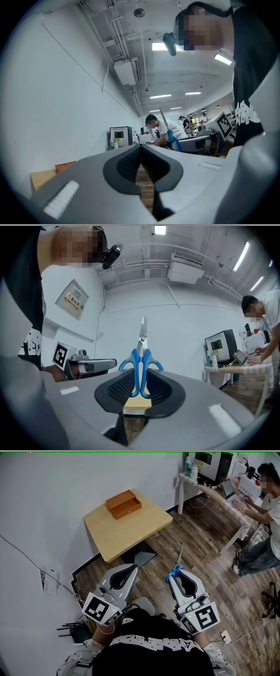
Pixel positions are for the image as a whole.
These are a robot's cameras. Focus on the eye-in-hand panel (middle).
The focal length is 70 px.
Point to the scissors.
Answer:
(141,352)

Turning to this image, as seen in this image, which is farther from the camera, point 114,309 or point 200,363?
point 114,309

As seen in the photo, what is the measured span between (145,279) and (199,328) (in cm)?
183.7

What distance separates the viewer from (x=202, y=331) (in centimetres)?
107.5

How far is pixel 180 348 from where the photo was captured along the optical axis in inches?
40.86

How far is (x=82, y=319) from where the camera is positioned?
86.1cm

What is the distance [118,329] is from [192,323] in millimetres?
1519

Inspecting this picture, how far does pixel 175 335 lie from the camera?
3.643ft

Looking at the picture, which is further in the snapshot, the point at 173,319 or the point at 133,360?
the point at 173,319

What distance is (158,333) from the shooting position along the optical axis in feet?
3.778

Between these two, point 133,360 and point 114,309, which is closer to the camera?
point 133,360

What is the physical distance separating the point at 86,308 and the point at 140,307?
3.501 ft

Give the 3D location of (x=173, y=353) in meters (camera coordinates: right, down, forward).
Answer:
(0.543, 0.283, 1.024)

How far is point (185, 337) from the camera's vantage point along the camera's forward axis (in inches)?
42.39

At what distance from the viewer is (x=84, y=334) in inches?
34.31

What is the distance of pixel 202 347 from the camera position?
3.240 ft

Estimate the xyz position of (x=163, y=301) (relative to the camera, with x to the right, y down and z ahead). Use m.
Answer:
(0.529, -0.792, 1.359)

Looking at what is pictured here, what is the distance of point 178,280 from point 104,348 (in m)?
2.435
